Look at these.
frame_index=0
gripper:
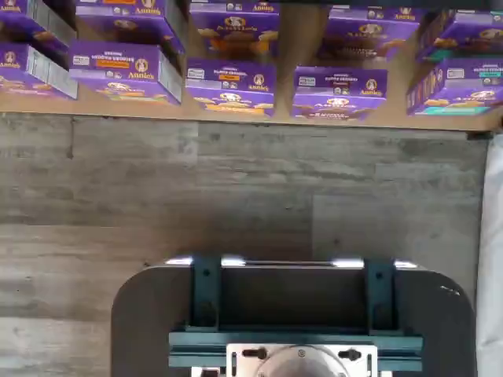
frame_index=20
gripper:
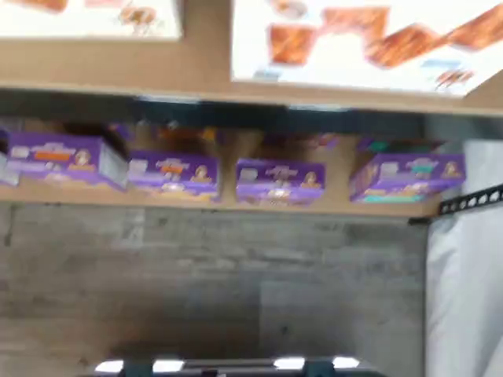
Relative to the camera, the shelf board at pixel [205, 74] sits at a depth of 284 millimeters.
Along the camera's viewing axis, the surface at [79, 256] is 966 millimeters out.
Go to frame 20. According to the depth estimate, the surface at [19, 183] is 908 millimeters from the camera.
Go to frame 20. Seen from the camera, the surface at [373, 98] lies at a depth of 288 millimeters.
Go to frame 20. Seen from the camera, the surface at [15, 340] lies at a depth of 939 millimeters.
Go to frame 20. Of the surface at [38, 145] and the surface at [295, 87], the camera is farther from the surface at [38, 145].
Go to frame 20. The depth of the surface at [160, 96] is 297 millimeters.
